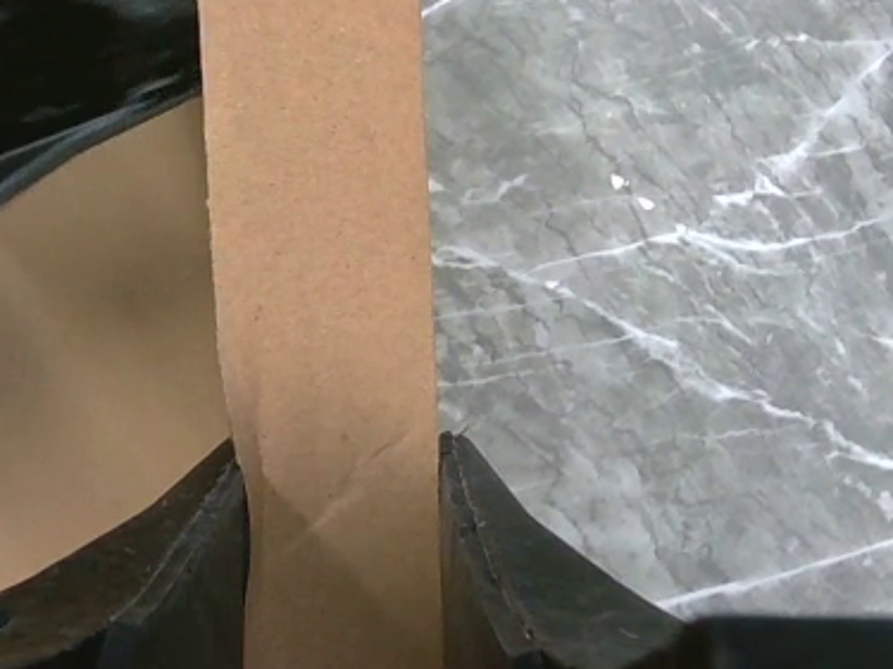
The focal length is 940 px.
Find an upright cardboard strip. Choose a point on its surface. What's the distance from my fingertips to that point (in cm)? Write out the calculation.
Where the fingertips would meet: pixel (348, 456), depth ~ 14.9 cm
Upright cardboard strip: pixel (313, 132), depth ~ 12.2 cm
Forward = object depth - fingertip depth = 12.2 - 14.9 = -2.7 cm
Right of the fingertips ~ -0.4 cm
Down from the fingertips ~ -4.5 cm
Total distance = sqrt(forward**2 + right**2 + down**2) = sqrt((-2.7)**2 + (-0.4)**2 + (-4.5)**2) = 5.3 cm
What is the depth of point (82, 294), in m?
0.244
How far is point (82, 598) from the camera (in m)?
0.082
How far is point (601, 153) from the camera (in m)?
0.270
